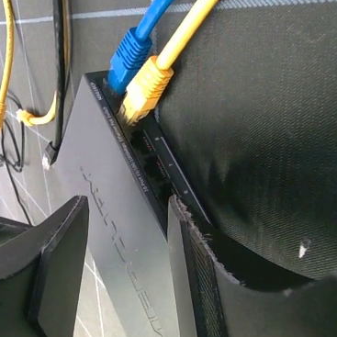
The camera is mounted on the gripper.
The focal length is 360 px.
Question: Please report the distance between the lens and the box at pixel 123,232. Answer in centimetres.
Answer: It's 18.2 centimeters away.

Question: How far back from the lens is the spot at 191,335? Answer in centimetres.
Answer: About 9.4 centimeters from the camera.

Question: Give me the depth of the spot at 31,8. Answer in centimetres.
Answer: The depth is 28.0 centimeters.

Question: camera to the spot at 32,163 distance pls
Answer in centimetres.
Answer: Its depth is about 40.4 centimeters.

